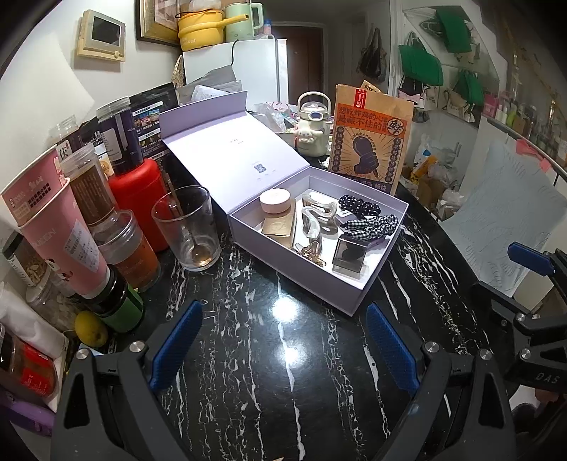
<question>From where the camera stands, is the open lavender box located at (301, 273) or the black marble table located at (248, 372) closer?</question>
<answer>black marble table</answer>
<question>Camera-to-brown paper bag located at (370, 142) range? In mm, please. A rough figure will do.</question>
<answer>367</answer>
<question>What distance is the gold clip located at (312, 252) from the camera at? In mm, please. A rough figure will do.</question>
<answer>309</answer>
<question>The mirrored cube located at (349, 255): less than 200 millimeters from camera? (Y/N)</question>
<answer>N</answer>
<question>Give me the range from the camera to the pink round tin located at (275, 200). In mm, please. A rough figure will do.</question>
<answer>340</answer>
